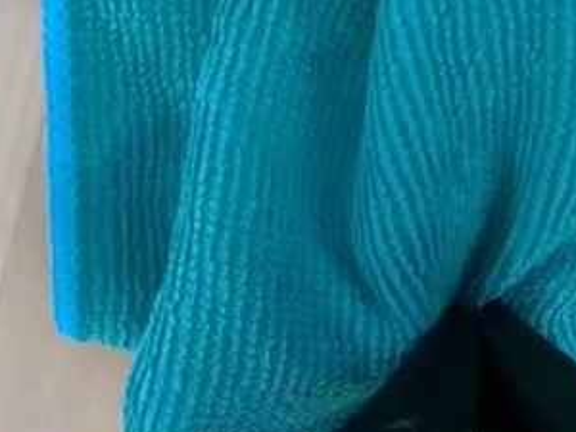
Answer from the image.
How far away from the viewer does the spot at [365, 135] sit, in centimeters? 10.0
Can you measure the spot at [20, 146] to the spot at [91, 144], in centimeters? 1.2
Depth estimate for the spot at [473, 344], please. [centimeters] 8.3
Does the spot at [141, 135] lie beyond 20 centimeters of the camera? no
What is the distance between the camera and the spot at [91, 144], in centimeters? 10.5
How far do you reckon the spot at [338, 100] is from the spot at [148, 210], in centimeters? 3.6
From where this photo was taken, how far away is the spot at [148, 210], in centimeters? 10.9
